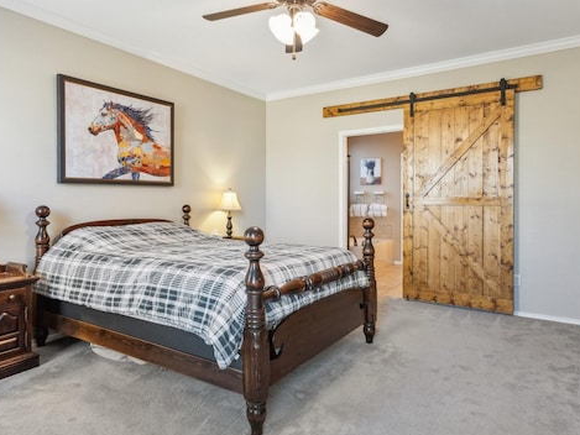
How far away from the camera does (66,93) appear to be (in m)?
3.27

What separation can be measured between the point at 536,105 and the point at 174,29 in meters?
3.49

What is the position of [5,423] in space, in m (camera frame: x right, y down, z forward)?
(-1.48, 1.07, 2.09)

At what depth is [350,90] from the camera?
5.04 m

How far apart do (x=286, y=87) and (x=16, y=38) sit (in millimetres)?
3107

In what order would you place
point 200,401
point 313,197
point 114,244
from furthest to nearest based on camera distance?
point 313,197 > point 114,244 > point 200,401

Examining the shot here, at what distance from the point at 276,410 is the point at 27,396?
1.48m

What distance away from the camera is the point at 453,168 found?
436 cm

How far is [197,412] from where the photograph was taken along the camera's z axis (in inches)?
87.6

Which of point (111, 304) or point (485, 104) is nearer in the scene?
point (111, 304)

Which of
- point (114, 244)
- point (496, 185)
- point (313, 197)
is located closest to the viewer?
point (114, 244)

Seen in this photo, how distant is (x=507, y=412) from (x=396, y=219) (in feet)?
17.6

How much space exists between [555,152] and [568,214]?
1.95 feet

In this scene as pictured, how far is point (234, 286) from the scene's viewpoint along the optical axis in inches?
83.7

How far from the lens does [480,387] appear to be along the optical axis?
2.54 m

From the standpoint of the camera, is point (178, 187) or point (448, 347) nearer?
point (448, 347)

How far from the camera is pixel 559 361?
9.65ft

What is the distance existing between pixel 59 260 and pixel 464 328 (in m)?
3.43

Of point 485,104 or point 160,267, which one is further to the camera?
point 485,104

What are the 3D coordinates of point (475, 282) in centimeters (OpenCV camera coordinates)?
(193, 67, 427)

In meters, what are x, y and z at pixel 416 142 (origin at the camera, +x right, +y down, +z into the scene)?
(1.43, -0.85, 4.57)

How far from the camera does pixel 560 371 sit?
2.78 meters

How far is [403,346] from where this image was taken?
3220mm
